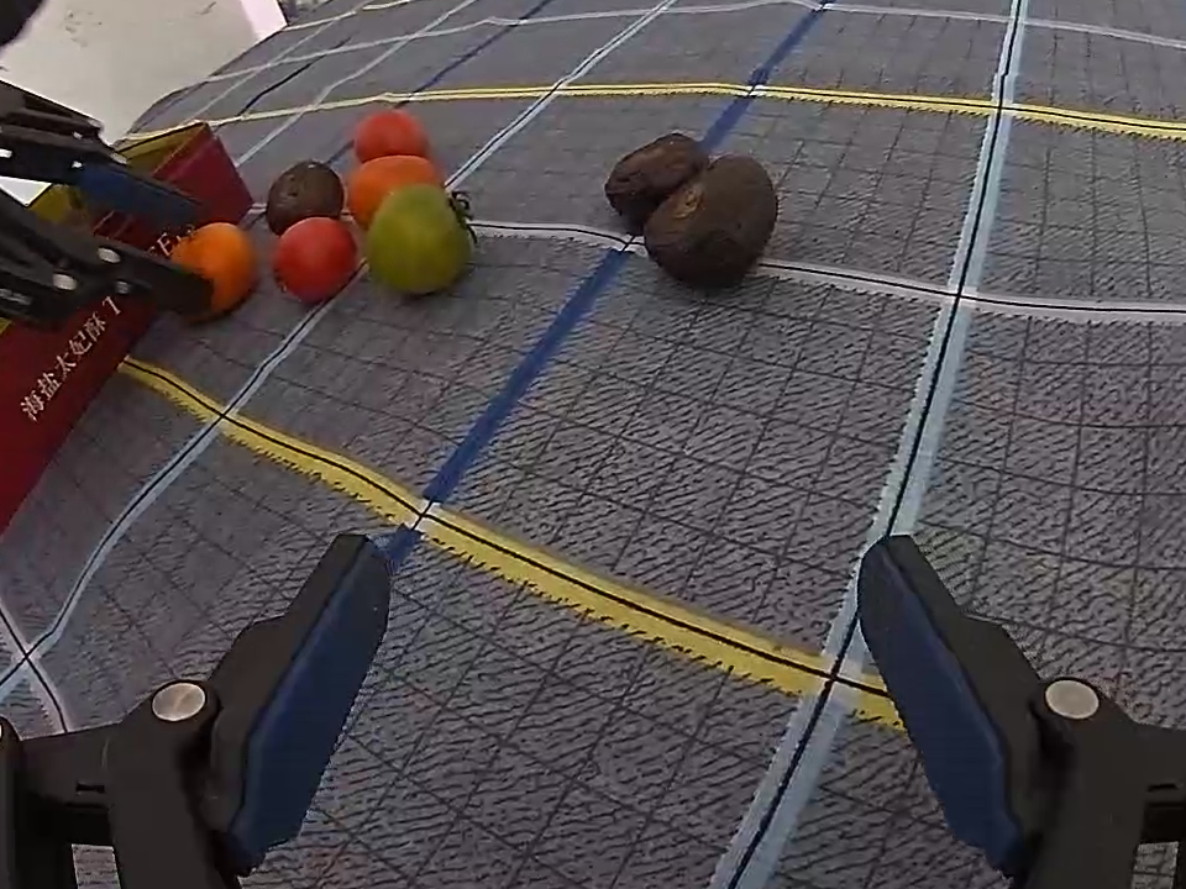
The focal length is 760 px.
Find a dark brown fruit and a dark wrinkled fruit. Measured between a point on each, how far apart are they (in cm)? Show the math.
Dark brown fruit: pixel (712, 227), depth ≈ 20.1 cm
Dark wrinkled fruit: pixel (664, 166), depth ≈ 23.1 cm
Difference in the image plane ≈ 2.6 cm
Depth difference = 23.1 - 20.1 = 3.0 cm
Distance = sqrt(difference in the image plane^2 + depth difference^2) = sqrt(2.6^2 + 3.0^2) = 4.0 cm
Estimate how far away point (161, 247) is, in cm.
30.1
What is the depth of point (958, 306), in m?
0.18
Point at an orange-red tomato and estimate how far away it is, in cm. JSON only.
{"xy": [314, 256], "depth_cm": 25.4}
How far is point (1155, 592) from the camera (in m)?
0.12
